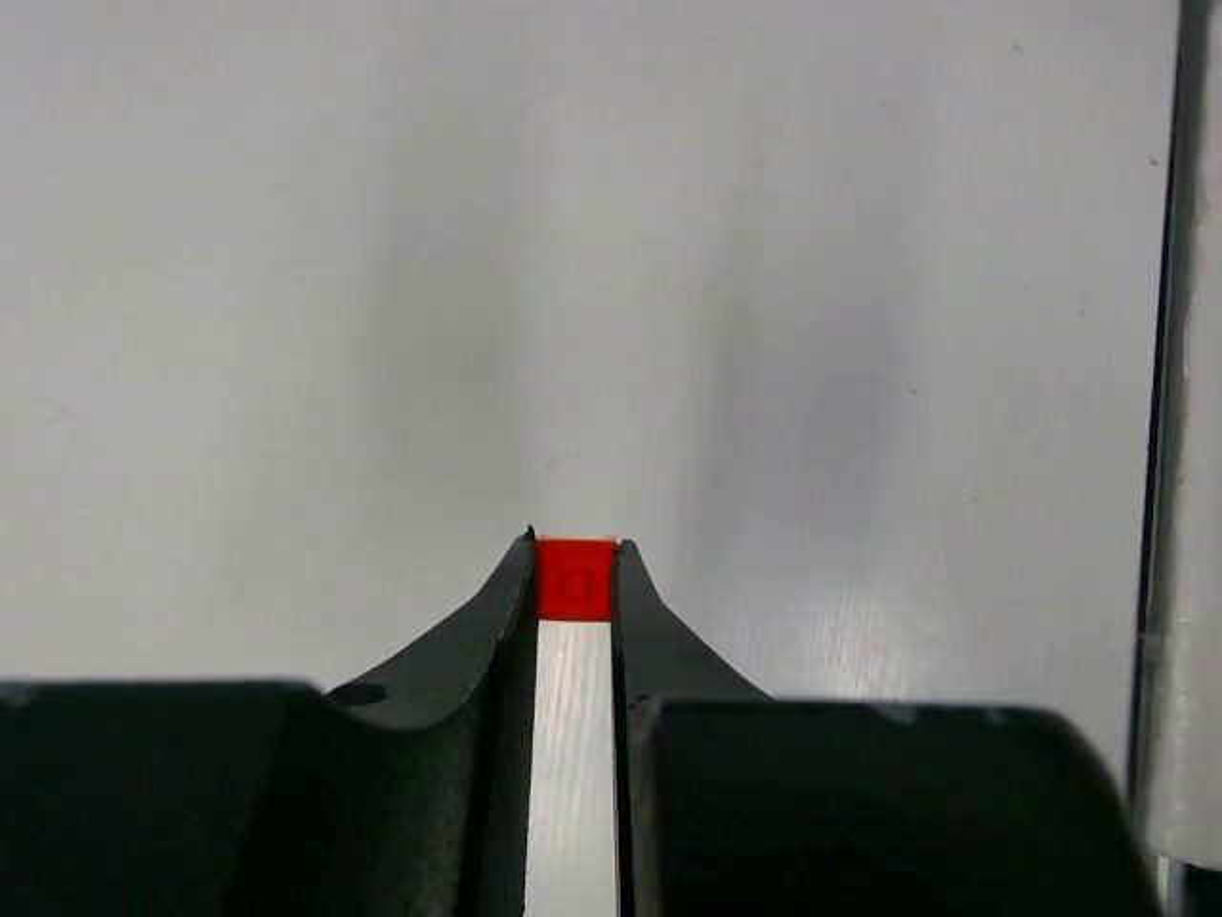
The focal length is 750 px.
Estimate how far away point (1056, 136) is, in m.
0.364
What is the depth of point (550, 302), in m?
0.379
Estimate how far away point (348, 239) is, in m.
0.392
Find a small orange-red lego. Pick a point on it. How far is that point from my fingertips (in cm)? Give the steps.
Where the fingertips would meet: at (578, 552), depth ≈ 14.9 cm
Small orange-red lego: at (575, 579), depth ≈ 15.5 cm
Ahead = object depth − fingertip depth = 15.5 − 14.9 = 0.6 cm
Right of the fingertips ≈ -0.1 cm
Down from the fingertips ≈ 0.6 cm
Total distance = √(ahead² + right² + down²) = √(0.6² + (-0.1)² + 0.6²) = 0.9 cm
